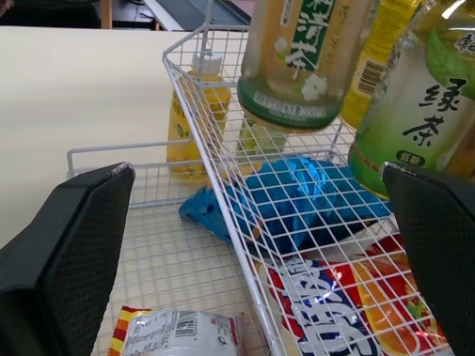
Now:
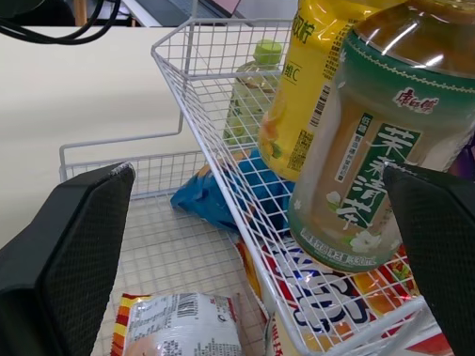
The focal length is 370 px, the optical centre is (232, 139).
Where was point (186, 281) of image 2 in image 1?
[189, 296]
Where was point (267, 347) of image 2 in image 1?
out of view
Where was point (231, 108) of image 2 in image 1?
[244, 119]
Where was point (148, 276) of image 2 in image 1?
[150, 288]
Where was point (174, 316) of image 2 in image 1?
[172, 335]
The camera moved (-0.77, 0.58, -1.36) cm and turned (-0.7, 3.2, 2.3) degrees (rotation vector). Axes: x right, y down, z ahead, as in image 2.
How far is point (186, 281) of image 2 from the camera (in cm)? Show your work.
Match in image 1: (189, 296)
Lens distortion: small
With the camera's turn undone = (189, 296) rotated by (0.7, -3.2, -2.3) degrees = (174, 294)
Disparity in y = 294 − 281 = 13 px
Pixels from centre = 294 − 139 = 155 px
Depth = (focal length × move down − pixels from centre × move ahead) ÷ disparity = (370 × 0.58 − 155 × (-1.36)) ÷ 13 = (214.6 − (-210.8)) ÷ 13 = 425.4 ÷ 13 = 32.7 cm
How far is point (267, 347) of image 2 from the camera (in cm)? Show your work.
Match in image 1: out of view, so can't triangulate
Depth ≈ 24.8 cm
